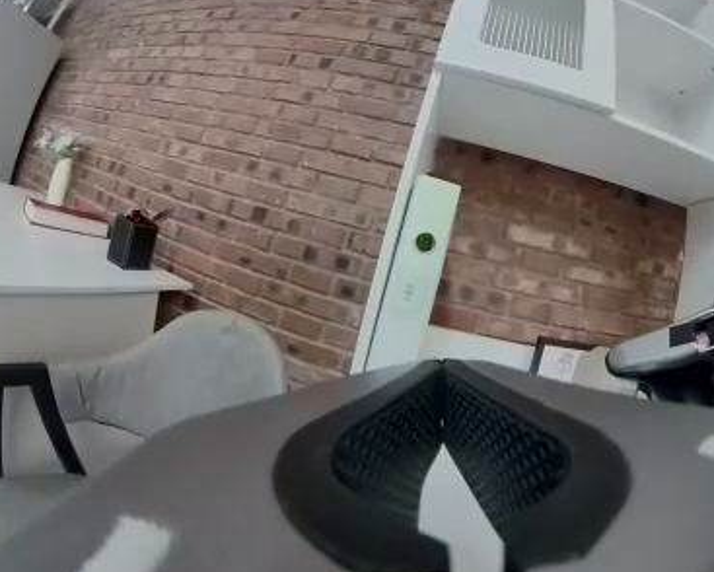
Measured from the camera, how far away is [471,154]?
64.7 cm

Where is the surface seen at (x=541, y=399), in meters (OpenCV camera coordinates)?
(0.049, 0.035, 0.072)

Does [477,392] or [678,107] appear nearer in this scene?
[477,392]

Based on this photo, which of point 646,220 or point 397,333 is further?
point 646,220

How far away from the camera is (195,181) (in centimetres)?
85.7

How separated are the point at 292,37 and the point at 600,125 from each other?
36.64 inches

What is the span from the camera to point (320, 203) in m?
0.758

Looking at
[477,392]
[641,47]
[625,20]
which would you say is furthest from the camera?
[641,47]

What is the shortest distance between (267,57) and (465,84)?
0.738 m

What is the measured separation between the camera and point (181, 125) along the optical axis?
0.871 metres

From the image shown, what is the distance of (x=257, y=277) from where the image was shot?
0.813 metres

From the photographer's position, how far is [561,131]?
394 mm

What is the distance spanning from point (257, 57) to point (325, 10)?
10.68 inches

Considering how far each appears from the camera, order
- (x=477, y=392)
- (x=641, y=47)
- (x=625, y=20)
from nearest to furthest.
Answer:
(x=477, y=392) → (x=625, y=20) → (x=641, y=47)

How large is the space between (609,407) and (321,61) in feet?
3.231

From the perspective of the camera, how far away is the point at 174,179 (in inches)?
34.65

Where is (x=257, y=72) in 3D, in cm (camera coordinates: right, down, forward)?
(-35.2, -63.8, 79.0)

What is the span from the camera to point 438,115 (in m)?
0.479

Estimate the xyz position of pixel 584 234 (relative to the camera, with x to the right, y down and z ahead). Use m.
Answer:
(0.570, -0.111, 0.589)

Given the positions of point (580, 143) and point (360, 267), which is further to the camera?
point (360, 267)

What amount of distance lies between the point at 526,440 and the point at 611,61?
1.900 feet

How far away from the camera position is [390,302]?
0.385m

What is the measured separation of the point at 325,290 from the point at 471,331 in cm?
37.4
